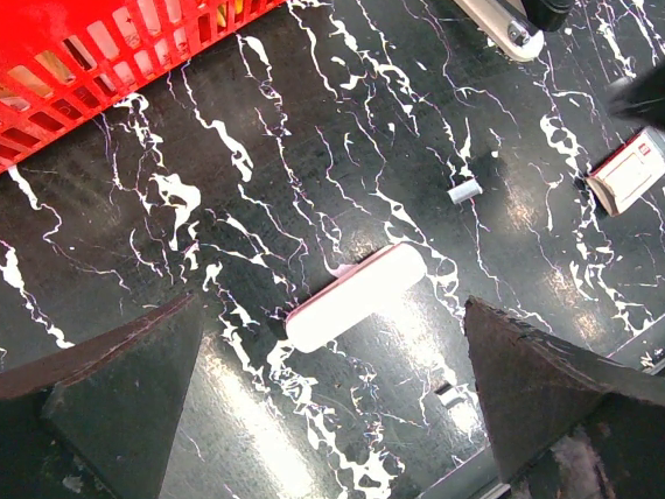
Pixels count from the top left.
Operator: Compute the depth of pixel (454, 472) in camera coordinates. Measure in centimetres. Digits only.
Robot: 35
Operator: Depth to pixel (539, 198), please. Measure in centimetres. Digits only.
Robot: 38
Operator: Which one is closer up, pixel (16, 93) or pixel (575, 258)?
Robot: pixel (16, 93)
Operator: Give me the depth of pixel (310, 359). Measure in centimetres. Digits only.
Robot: 34
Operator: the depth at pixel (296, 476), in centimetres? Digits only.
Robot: 33
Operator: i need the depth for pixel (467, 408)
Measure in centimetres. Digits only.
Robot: 36
